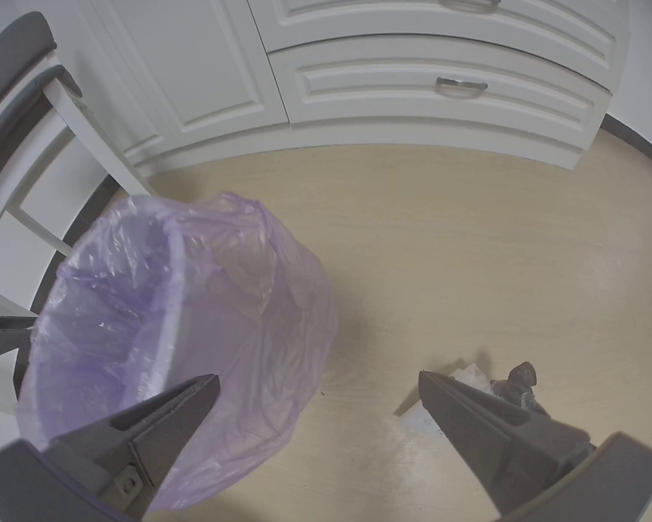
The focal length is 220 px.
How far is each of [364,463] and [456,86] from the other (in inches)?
26.27

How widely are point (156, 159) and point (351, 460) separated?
104.1cm

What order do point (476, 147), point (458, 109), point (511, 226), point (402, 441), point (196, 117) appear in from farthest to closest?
point (196, 117), point (476, 147), point (458, 109), point (511, 226), point (402, 441)

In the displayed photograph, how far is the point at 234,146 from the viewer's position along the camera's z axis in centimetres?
59.6

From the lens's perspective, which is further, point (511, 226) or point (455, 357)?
point (511, 226)

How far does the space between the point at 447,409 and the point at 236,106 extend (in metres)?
0.668

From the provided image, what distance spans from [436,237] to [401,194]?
0.118 m

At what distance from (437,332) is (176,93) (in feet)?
2.639

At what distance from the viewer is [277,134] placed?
54.5cm

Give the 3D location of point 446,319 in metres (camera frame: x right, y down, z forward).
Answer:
(0.174, 0.083, 0.286)

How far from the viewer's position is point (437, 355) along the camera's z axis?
0.863 ft

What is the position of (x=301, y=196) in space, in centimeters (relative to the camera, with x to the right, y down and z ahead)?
(-5.3, -14.3, 46.9)

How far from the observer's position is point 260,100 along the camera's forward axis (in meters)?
0.451

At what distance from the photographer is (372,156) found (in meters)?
0.503

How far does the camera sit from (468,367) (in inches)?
8.90

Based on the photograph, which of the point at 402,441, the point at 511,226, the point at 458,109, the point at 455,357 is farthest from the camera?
the point at 458,109

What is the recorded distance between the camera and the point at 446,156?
18.24 inches

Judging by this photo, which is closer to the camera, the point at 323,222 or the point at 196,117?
the point at 323,222

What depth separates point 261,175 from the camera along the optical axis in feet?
1.779

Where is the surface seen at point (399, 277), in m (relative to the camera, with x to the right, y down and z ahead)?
(0.115, 0.025, 0.333)

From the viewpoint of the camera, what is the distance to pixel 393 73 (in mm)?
356

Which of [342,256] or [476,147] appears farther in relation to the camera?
[476,147]

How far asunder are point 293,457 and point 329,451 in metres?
0.050
